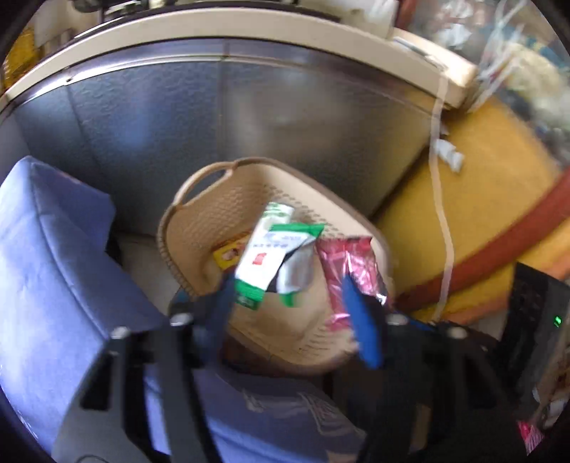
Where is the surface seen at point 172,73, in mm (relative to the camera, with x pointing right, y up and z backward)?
(-177, 231, -238)

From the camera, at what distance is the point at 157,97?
26.8 cm

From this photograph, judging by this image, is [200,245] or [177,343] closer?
[177,343]

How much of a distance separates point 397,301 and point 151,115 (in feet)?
1.941

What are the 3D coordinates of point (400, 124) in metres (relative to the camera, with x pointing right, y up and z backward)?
(0.183, 0.167, -0.303)

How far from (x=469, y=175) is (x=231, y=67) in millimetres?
395

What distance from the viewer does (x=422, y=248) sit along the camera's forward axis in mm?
361

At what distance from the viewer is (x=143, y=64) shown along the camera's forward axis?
21.3 centimetres

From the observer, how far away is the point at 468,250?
244 millimetres

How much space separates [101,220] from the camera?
317 mm

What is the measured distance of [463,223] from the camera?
265 mm

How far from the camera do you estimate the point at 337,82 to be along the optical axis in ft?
0.845

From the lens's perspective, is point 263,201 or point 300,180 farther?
point 263,201

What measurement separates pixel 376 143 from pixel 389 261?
203mm

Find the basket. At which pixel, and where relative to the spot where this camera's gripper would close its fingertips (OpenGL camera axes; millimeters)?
[171, 249], offset (-148, 5, -118)

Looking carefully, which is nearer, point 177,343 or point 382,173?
point 177,343

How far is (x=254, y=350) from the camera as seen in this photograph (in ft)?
0.654

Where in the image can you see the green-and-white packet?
(271, 260)

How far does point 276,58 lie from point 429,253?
1.316 feet
